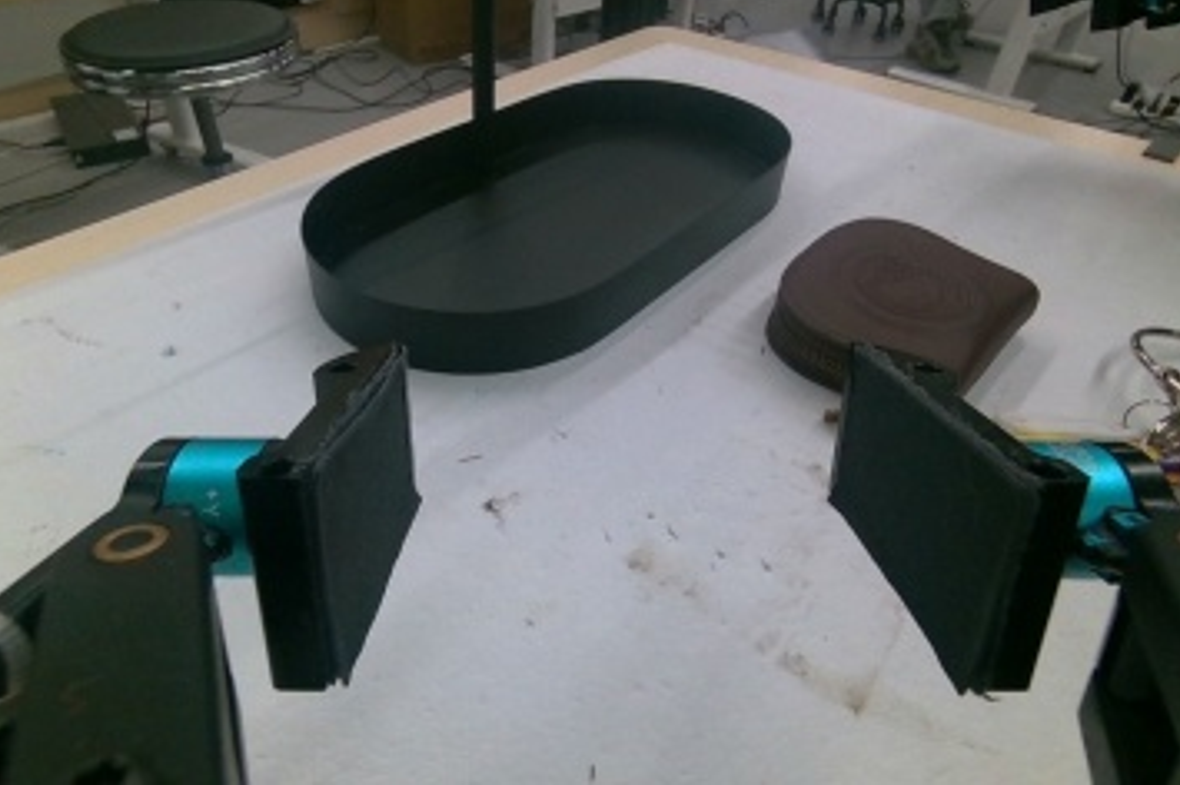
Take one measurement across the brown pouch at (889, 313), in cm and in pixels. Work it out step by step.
Actual span ≈ 8.4 cm
Edge pixels: (788, 266), (989, 361)
Apparent span = √((989 − 788)² + (361 − 266)²) = 222 px
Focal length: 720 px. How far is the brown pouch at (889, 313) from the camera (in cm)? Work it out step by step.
Depth = focal length × actual span ÷ apparent span = 720 × 8.4 ÷ 222 = 27.2 cm
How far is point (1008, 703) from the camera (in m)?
0.186
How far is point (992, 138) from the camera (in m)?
0.508
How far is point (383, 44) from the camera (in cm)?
239.7
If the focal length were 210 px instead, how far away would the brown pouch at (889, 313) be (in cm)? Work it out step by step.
Depth = focal length × actual span ÷ apparent span = 210 × 8.4 ÷ 222 = 7.9 cm
